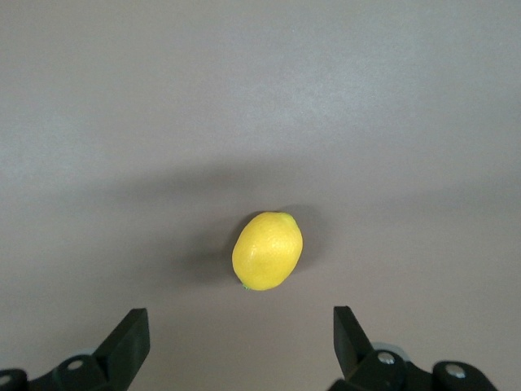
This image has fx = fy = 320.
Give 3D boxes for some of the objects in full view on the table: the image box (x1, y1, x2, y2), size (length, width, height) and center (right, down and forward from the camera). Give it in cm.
- yellow lemon: [232, 212, 303, 291], [7.9, 5.9, 5.3], [0.6, 5.2, 32.4] cm

